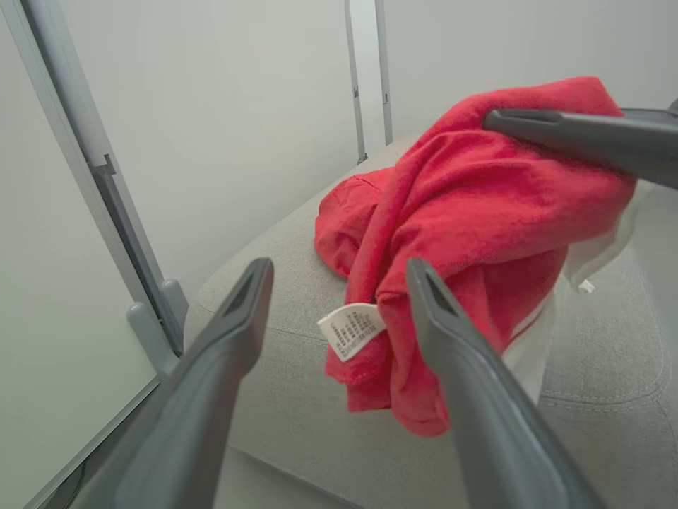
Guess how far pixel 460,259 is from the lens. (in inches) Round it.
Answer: Approximately 5in.
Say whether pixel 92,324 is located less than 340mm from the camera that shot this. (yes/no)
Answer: No.
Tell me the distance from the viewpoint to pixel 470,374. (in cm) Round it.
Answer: Approximately 7cm.
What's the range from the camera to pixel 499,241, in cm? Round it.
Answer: Approximately 12cm.
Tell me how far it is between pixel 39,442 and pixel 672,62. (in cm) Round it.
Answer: Approximately 166cm.
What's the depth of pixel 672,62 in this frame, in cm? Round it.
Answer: Approximately 88cm.
